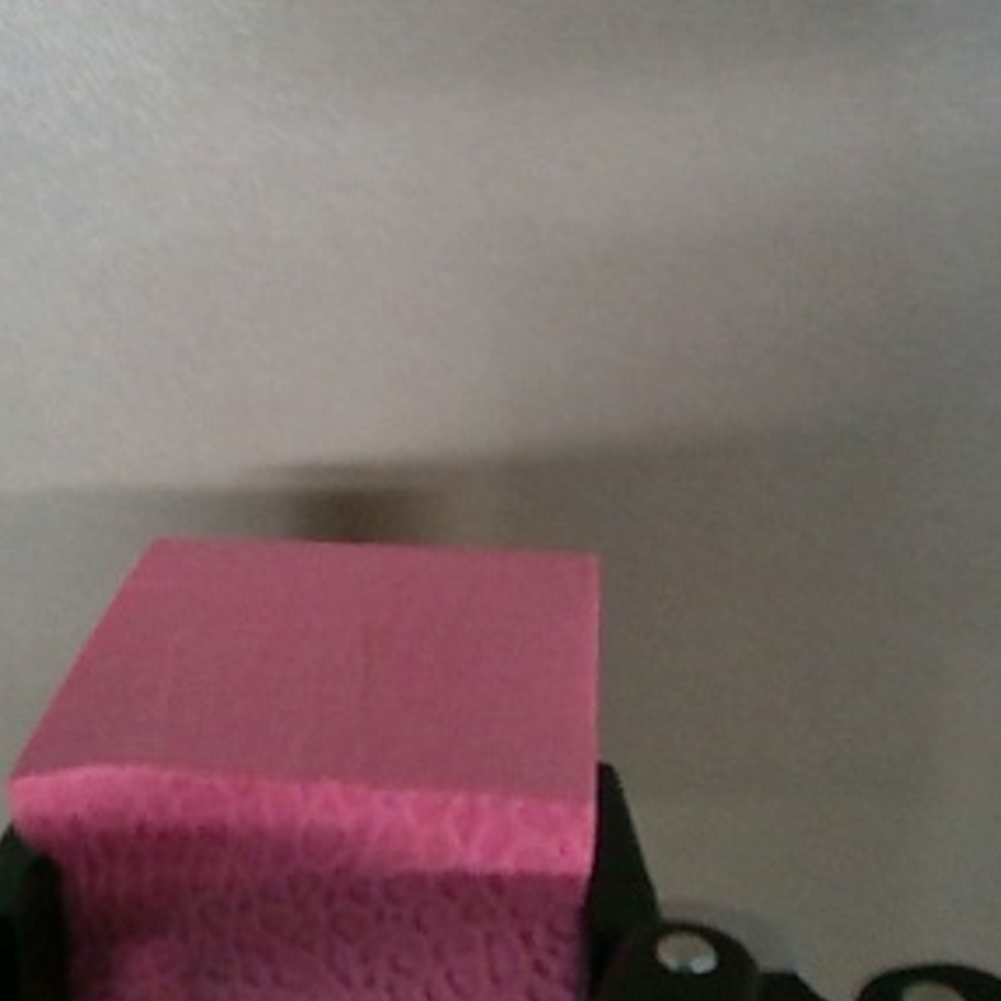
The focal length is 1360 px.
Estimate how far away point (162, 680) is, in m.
0.146
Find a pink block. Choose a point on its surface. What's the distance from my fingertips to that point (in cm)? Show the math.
Where the fingertips would meet: pixel (331, 870), depth ≈ 16.4 cm
Pink block: pixel (302, 782), depth ≈ 12.8 cm
Forward = object depth − fingertip depth = 12.8 − 16.4 = -3.6 cm
Right of the fingertips ≈ 0.0 cm
Down from the fingertips ≈ -2.2 cm
Total distance = √(forward² + right² + down²) = √((-3.6)² + 0.0² + (-2.2)²) = 4.2 cm
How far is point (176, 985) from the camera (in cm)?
13.4
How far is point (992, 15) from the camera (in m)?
0.194
